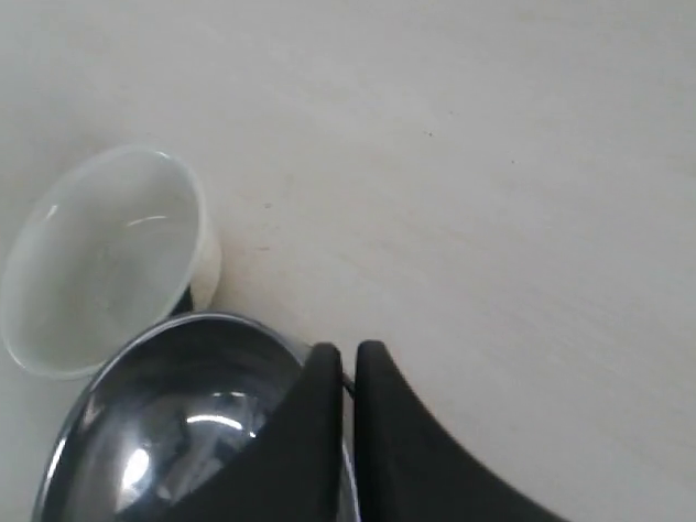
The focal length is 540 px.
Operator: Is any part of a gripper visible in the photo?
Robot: Yes, dark gripper fingers are visible at the bottom edge.
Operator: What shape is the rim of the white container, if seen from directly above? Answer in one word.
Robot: Round
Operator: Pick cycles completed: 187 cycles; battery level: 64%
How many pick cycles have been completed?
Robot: 187 pick cycles have been completed.
Operator: Give me the depth of the point at (241, 85). (Unit: centimetres)
Robot: Roughly 36.3 centimeters
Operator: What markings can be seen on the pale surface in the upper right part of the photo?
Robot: The pale surface has a few tiny dark specks on it.
Operator: What's the distance from my viewpoint to the point at (682, 52) in centimetres?
Robot: Roughly 25.9 centimeters
Operator: Which is the closer of the two, the point at (595, 445) or the white bowl located at (101, 254)?
Robot: The point at (595, 445)
Operator: Can you tell how far the point at (508, 151) is from the camera in centimetres?
Robot: Roughly 27.1 centimeters
